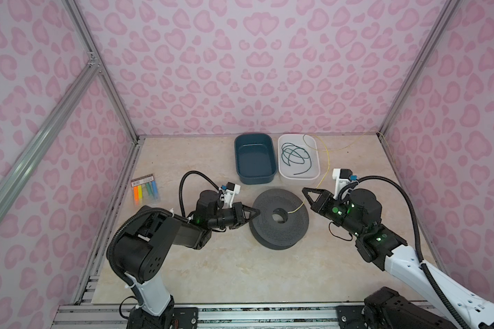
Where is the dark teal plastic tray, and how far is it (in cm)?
(254, 152), 117.4 cm
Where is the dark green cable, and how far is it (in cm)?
(281, 148), 113.3 cm
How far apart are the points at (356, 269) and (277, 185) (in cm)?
40.1
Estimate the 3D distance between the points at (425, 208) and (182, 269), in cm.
92.2
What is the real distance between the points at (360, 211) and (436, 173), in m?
0.547
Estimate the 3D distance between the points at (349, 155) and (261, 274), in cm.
64.8
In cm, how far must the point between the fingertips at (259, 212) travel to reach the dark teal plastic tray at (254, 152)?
36.3
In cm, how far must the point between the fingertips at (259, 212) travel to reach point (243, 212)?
6.4
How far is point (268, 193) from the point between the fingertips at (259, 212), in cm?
7.6
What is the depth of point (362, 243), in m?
0.596
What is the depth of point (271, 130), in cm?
125.5
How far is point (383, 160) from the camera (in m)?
1.162
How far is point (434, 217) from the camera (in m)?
0.940
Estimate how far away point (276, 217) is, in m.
0.948
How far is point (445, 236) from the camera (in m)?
0.891
